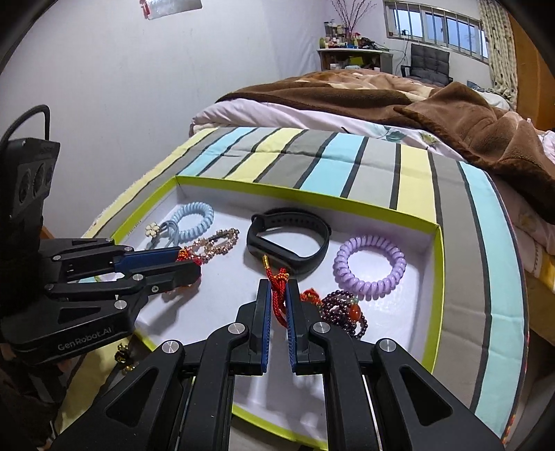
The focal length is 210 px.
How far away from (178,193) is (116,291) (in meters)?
0.181

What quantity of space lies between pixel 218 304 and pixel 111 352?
12.1 centimetres

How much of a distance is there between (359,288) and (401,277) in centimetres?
3.7

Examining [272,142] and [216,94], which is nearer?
[272,142]

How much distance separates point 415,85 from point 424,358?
1087mm

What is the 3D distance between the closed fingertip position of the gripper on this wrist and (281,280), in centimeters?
0.8

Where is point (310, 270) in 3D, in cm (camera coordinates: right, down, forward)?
(2.5, 2.7, 15.2)

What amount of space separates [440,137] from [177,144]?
4.536ft

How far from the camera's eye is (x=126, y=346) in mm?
130

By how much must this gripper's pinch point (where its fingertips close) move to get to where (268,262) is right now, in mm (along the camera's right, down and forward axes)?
(-7, -15, 24)

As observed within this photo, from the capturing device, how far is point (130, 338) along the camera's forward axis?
13.5 cm

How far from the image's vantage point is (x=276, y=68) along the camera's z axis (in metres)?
1.464

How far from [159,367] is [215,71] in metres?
1.617

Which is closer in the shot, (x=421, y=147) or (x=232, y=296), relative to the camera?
(x=232, y=296)

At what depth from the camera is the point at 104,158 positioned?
2.837 ft

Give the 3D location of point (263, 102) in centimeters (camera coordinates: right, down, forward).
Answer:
(-3.8, -40.1, 56.9)

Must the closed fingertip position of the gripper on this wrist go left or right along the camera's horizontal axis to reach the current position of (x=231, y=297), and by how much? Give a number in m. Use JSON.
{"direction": "left", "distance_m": 0.034}

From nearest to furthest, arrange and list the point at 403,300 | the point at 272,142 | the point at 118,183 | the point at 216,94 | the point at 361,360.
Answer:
the point at 361,360, the point at 403,300, the point at 272,142, the point at 118,183, the point at 216,94

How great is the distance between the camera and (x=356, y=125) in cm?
40.7

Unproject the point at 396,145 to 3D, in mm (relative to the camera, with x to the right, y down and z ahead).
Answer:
(180, -130, 261)

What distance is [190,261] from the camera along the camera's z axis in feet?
0.459

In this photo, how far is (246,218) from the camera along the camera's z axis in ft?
0.669

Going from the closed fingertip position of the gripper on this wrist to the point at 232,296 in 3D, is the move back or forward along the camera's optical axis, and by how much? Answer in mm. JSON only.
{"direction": "forward", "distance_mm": 22}

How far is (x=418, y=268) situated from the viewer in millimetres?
136

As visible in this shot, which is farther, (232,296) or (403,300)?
(232,296)

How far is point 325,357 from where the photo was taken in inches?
2.62

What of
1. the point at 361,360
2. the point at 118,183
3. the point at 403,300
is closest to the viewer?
the point at 361,360
